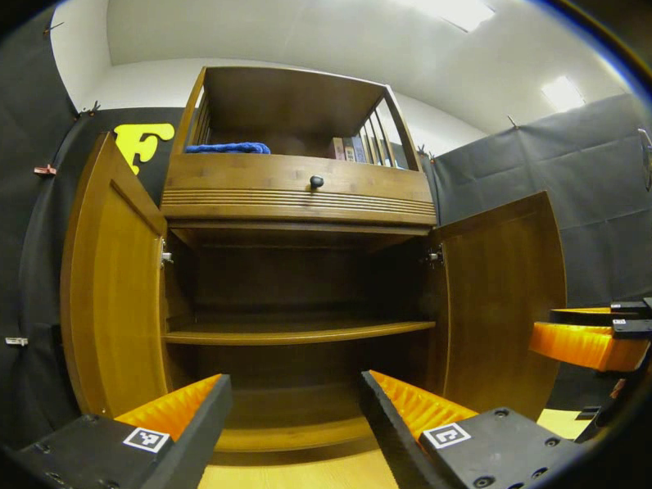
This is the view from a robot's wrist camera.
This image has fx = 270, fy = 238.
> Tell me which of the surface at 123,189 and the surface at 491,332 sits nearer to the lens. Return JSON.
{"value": "surface at 123,189"}
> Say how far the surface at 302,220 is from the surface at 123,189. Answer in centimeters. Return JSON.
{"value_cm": 32.4}
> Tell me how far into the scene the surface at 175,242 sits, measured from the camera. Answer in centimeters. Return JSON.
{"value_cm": 47.3}
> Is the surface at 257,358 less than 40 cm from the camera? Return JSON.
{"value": false}
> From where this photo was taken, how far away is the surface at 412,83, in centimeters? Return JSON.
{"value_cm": 191.4}
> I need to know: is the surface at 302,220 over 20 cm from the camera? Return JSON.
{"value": true}
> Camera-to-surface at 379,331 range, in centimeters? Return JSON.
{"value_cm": 47.8}
